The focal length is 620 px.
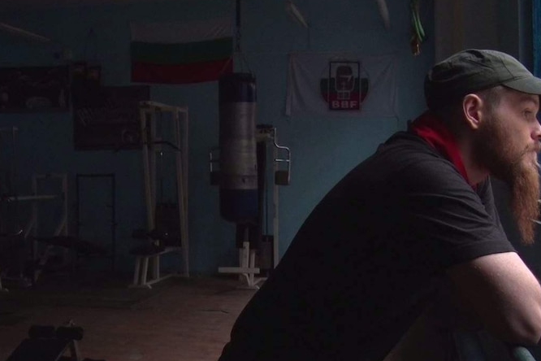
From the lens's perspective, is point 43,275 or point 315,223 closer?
point 315,223

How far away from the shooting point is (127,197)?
740 centimetres

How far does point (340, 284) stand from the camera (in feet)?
3.44

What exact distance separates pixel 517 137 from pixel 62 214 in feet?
22.6

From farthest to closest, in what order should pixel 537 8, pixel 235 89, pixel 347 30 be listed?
pixel 347 30, pixel 235 89, pixel 537 8

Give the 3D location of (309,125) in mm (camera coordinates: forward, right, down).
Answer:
(7006, 445, -619)

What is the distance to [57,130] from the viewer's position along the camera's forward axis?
25.0 ft

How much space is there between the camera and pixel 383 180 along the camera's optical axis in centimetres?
100

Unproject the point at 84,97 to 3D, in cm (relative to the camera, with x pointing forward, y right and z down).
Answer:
(745, -220, -98)

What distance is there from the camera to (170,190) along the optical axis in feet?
23.9

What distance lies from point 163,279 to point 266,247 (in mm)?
1165

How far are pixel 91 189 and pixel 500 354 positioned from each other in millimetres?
5922

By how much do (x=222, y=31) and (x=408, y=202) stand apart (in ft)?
21.1

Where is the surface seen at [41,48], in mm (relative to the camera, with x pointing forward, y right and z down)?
(7676, -2781, -1606)

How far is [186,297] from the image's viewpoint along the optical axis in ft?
19.3

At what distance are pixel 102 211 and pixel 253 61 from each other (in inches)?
98.9

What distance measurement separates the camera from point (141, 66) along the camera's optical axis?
7301mm

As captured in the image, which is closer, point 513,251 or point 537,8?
point 513,251

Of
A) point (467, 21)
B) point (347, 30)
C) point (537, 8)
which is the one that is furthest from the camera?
point (347, 30)

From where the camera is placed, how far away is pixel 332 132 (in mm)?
6942

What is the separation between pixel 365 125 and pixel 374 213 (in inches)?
234

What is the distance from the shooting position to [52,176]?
7.19m

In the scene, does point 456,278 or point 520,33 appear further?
point 520,33
